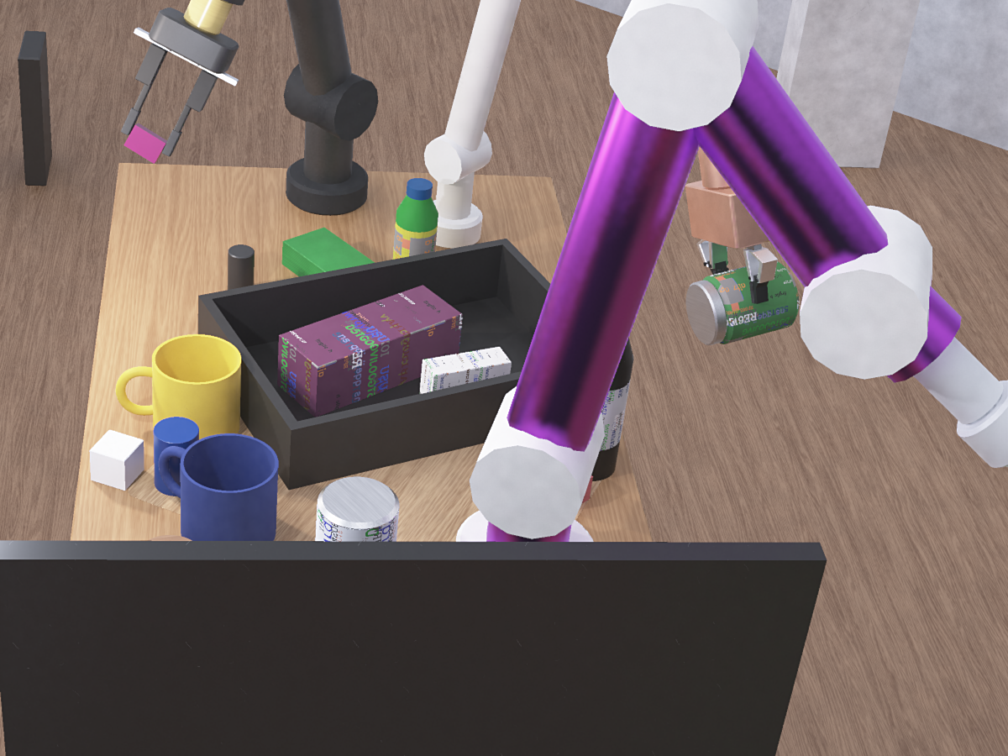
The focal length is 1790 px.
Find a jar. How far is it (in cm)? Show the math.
Location: (734, 308)
Opposite edges: (733, 270), (751, 336)
Span in pixels = √((751 − 733)² + (336 − 270)²) = 68 px
Physical span ≈ 7.6 cm
Distance from the camera = focal length × physical span / span in pixels = 1790 × 7.6 / 68 = 200.1 cm
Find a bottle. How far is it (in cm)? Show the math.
Location: (416, 221)
Opposite edges: (414, 254), (420, 178)
Span in pixels = √((420 − 414)² + (254 − 178)²) = 76 px
Physical span ≈ 9.0 cm
Distance from the camera = focal length × physical span / span in pixels = 1790 × 9.0 / 76 = 212.0 cm
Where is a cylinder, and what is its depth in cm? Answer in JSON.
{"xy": [240, 266], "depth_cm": 204.3}
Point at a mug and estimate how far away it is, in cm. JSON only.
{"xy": [191, 398], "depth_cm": 179.1}
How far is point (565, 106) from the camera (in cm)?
474.0
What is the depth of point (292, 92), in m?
2.193
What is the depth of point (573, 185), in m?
4.382
